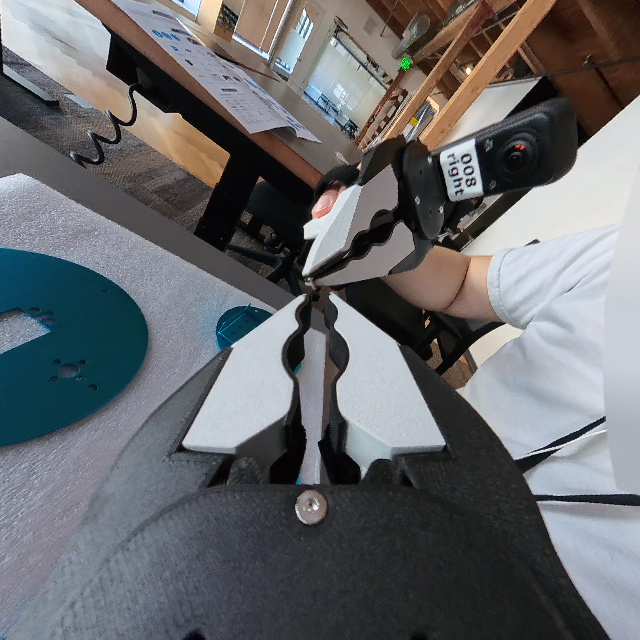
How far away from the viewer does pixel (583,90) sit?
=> 155 inches
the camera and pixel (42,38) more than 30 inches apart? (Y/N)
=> Y
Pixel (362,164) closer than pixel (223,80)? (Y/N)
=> Y
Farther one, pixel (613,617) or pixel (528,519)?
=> pixel (613,617)
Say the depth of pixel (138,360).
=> 6 inches
